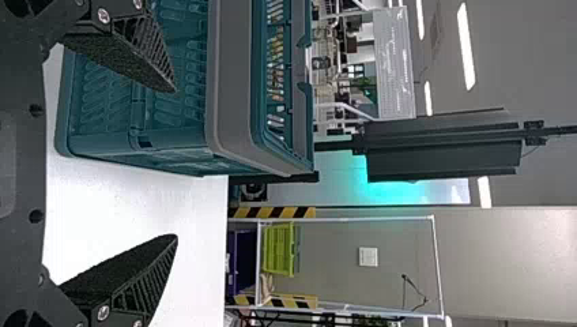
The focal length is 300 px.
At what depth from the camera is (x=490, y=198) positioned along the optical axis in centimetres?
285.2

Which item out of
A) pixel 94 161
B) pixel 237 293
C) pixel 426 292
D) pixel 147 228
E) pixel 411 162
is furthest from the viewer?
pixel 426 292

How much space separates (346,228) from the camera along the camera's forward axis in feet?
7.175

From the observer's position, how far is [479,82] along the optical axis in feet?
12.889

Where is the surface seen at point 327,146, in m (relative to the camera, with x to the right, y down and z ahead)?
(0.177, -0.081, 1.531)

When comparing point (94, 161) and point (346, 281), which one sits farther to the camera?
point (346, 281)

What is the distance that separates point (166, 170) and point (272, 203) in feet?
6.334

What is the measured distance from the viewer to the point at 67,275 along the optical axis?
1.087 ft

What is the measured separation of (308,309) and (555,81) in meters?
2.903

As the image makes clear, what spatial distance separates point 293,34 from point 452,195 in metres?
1.991

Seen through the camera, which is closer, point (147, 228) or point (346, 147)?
point (147, 228)

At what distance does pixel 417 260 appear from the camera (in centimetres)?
202.4

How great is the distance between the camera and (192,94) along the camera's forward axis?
0.312m

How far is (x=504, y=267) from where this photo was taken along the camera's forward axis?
6.210 ft

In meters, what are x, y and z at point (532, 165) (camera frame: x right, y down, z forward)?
(2.238, 0.031, 2.731)

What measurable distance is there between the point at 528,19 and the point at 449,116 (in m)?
2.577

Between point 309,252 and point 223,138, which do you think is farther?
point 309,252

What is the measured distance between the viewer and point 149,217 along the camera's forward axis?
0.465 m

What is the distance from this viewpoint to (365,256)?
6.915 feet

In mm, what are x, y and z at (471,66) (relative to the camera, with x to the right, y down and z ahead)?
(2516, -1353, 4129)

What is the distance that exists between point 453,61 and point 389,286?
13.702 feet

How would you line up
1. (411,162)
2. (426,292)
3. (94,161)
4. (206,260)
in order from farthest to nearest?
1. (426,292)
2. (411,162)
3. (206,260)
4. (94,161)

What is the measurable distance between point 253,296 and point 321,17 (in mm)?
1823
